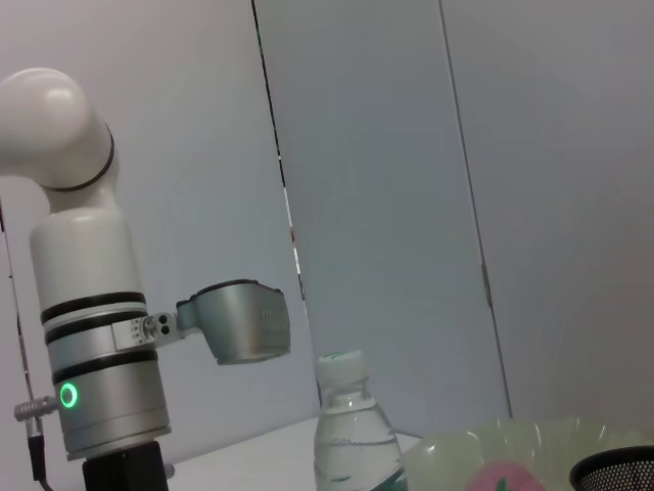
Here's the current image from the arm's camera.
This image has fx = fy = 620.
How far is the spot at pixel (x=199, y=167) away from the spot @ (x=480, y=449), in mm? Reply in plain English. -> About 563mm.
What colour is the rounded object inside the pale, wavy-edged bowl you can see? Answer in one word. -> Pink
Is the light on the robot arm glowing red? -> No, the light on the arm is glowing green.
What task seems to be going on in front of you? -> A robot arm is positioned near a table of items, perhaps to pick one up, but the exact task isn't clear.
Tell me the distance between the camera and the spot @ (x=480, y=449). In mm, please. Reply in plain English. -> Its depth is about 588mm.
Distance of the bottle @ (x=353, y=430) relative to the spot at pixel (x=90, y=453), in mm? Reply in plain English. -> About 156mm.
